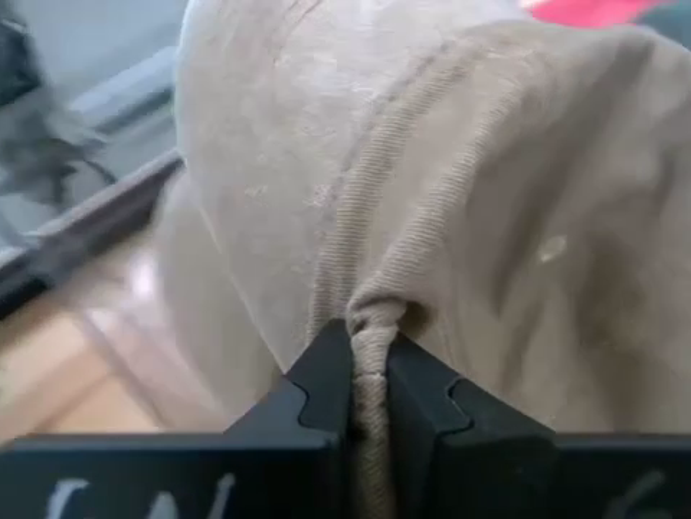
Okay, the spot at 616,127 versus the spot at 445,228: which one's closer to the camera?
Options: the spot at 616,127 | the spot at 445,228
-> the spot at 445,228
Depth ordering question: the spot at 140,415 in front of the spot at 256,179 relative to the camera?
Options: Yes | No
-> No
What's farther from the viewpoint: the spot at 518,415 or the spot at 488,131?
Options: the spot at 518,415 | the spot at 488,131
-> the spot at 488,131
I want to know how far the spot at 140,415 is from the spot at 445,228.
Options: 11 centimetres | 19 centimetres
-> 19 centimetres
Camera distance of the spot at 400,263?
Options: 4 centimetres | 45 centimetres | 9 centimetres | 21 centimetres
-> 9 centimetres
